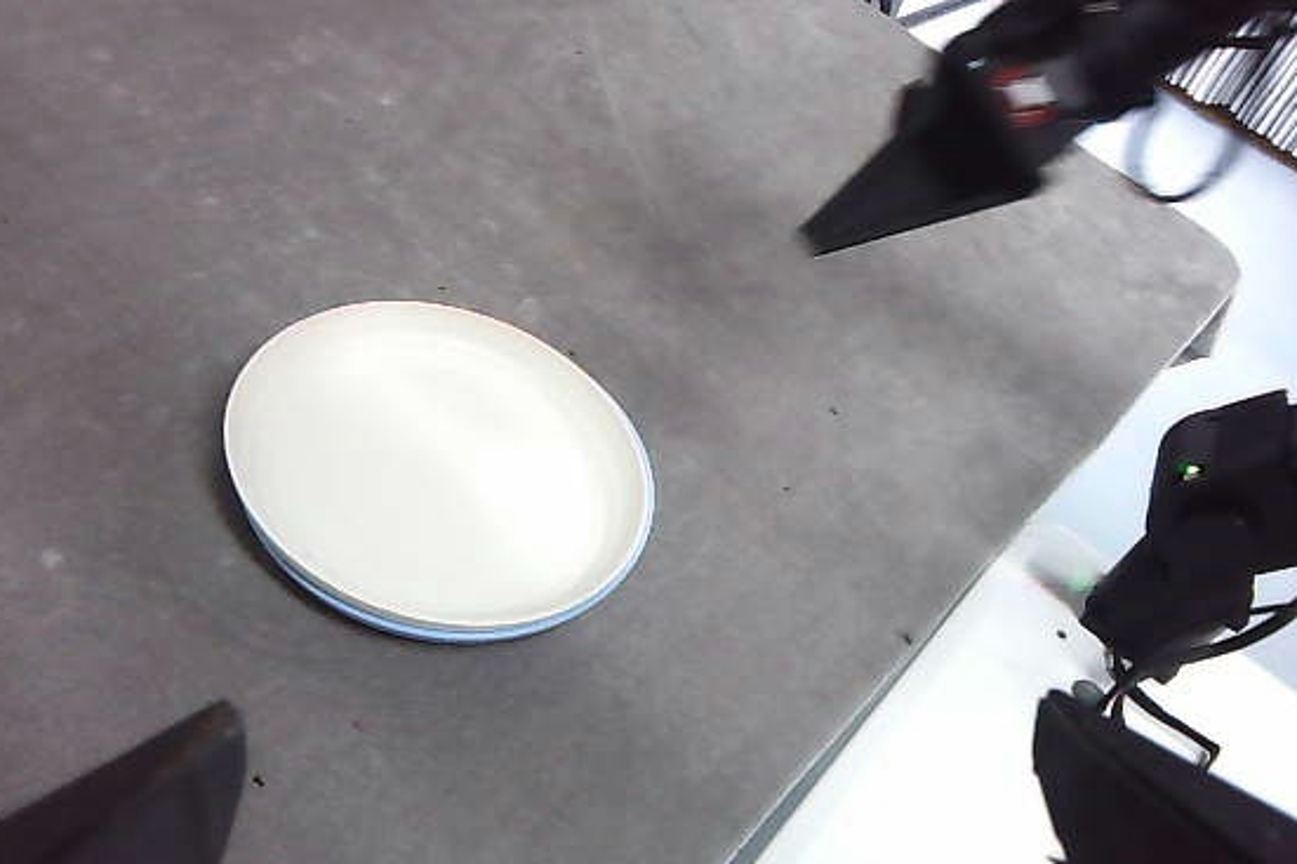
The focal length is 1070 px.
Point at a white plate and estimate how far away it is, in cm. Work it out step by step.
Pixel: (429, 467)
Edge pixels: (225, 425), (650, 520)
Span in the image = sqrt((650 - 225)^2 + (520 - 425)^2) = 435 px
Physical span ≈ 20.7 cm
Depth = focal length * physical span / span in the image = 1070 * 20.7 / 435 = 50.9 cm
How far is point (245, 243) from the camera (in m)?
0.611
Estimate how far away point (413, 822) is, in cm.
42.5
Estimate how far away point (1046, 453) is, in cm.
69.2
